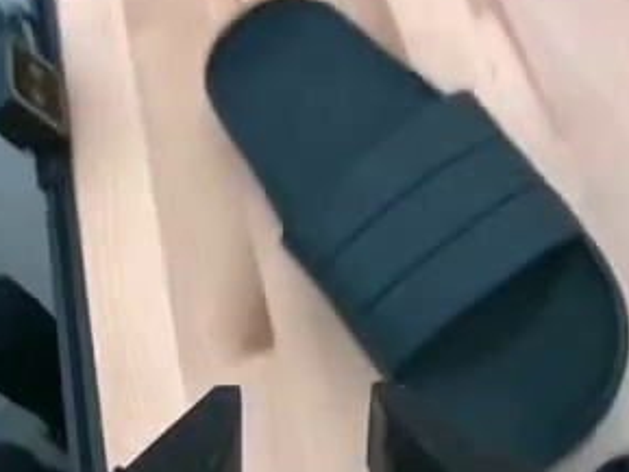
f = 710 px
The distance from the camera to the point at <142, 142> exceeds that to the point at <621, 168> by 7.5 cm.
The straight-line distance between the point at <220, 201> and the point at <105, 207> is 6.6 cm.
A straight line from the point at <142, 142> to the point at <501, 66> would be 17.7 cm long.
